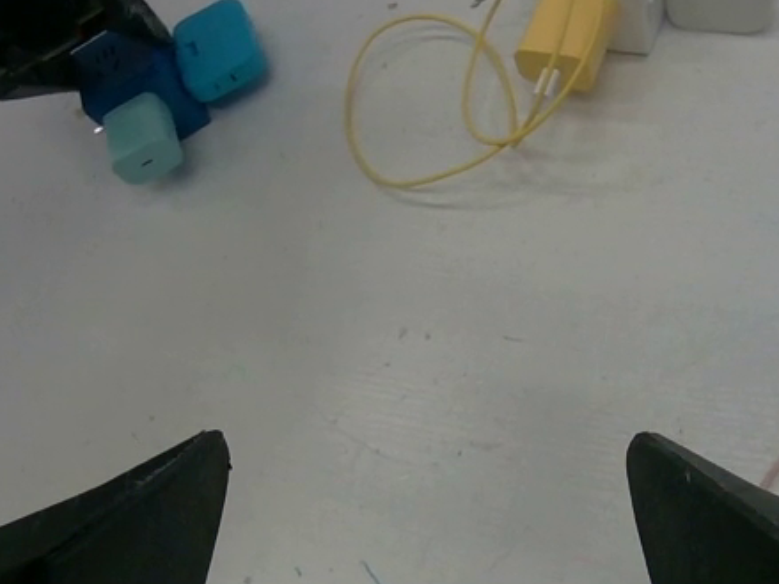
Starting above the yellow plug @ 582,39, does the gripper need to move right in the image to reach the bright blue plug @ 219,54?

No

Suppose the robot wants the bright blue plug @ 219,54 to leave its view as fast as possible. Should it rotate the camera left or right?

Right

